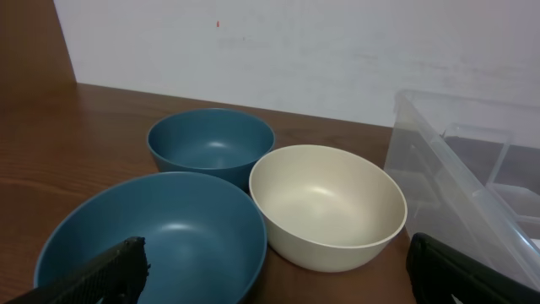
Query: Estimate from the photo: is the container @ (461, 165) more than 50 centimetres from the gripper's fingertips in a straight line?
A: No B: Yes
Result: A
Query: Which horizontal direction in the frame leads the dark blue bowl @ (213, 142) to the container @ (461, 165)?
A: left B: right
Result: B
Query: The dark blue bowl @ (213, 142) is fixed in place. Closer to the camera or farther from it: which way does the container @ (461, 165) have to go to reach it?
A: farther B: closer
Result: A
